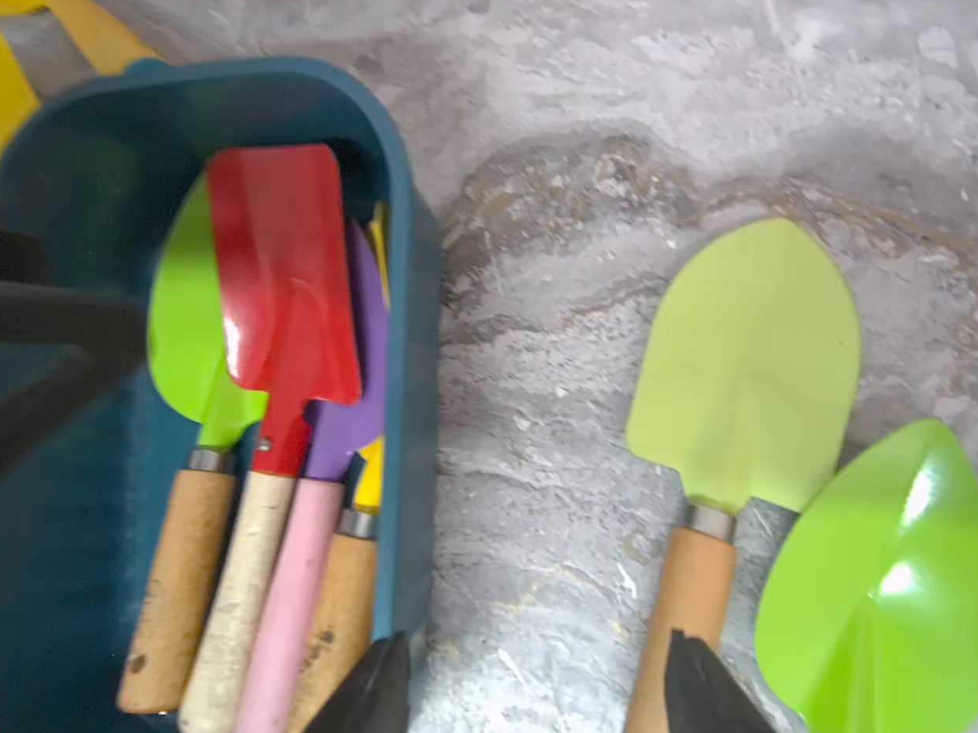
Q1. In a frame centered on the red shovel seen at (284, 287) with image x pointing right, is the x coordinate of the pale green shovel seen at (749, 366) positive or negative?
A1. positive

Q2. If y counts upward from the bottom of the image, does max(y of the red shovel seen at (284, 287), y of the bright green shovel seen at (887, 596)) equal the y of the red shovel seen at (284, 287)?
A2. yes

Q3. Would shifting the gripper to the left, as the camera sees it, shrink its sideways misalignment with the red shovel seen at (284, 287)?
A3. yes

